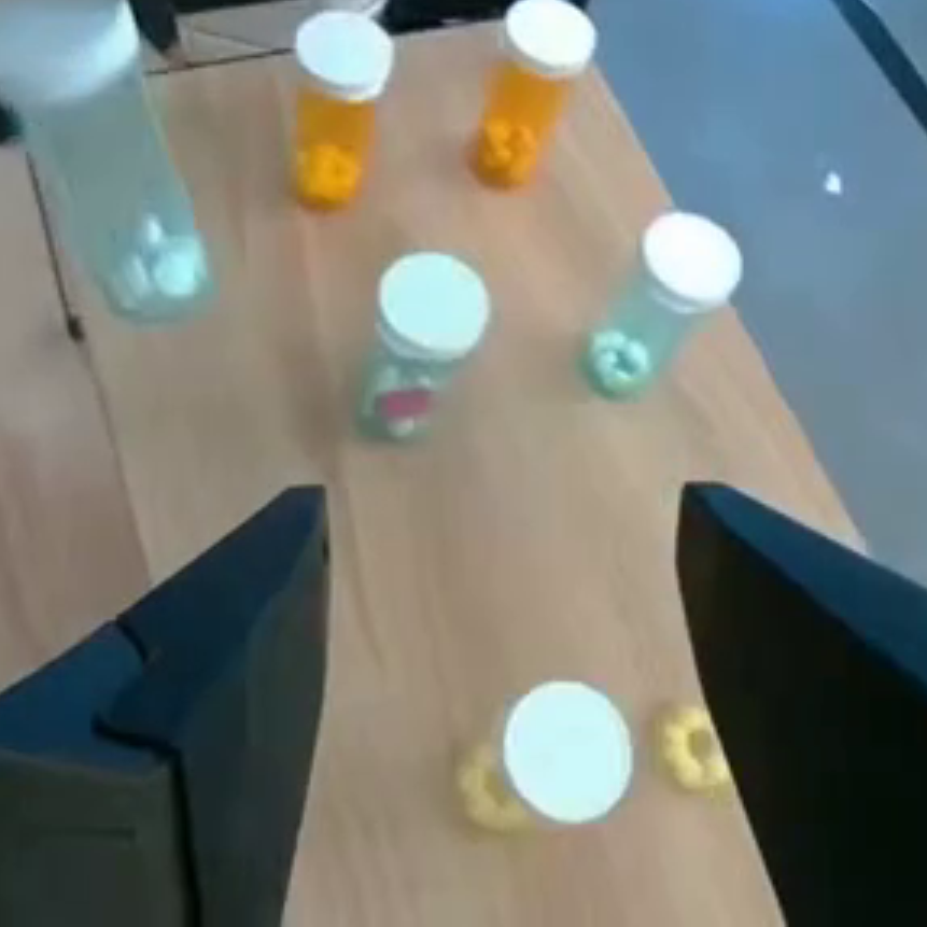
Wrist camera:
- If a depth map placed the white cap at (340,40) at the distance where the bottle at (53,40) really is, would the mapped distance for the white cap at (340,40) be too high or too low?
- too low
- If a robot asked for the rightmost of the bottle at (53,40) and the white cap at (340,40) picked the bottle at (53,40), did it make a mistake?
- yes
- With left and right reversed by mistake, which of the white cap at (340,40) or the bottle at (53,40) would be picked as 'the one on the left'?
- the white cap
